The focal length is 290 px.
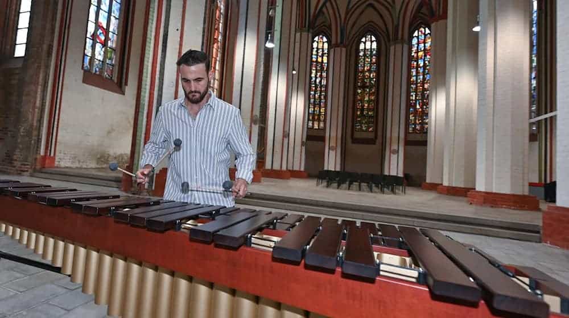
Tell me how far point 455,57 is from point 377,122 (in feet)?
31.6

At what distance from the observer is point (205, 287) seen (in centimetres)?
126

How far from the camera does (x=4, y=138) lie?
326 inches

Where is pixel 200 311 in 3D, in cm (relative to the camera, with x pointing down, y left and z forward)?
(66, 36, 126)

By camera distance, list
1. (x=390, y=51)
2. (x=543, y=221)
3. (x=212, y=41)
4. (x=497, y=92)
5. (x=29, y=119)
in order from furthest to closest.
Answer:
(x=390, y=51) → (x=212, y=41) → (x=29, y=119) → (x=497, y=92) → (x=543, y=221)

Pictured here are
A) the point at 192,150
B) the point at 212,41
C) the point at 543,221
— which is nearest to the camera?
the point at 192,150

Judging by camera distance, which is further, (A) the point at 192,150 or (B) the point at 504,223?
(B) the point at 504,223

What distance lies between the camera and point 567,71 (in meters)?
3.52

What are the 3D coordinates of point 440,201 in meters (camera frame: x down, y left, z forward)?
(1.04, -3.80, 7.14)

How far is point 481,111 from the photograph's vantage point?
645cm

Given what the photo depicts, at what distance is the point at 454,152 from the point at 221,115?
8607 mm

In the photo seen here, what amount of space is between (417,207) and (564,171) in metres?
2.37

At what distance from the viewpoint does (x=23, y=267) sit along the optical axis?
2383mm

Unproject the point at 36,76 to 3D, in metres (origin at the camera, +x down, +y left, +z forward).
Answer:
(-2.25, 6.74, 7.92)

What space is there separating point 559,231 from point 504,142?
10.0ft

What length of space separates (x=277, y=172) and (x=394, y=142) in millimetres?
7627

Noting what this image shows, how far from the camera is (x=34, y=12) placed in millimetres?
8031

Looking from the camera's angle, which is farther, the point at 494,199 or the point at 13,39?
the point at 13,39

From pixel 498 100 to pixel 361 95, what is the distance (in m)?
13.4

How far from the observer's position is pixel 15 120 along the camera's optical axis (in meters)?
8.13

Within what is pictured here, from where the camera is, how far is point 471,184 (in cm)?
879

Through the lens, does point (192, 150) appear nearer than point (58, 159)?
Yes

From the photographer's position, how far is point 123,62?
10.8 m
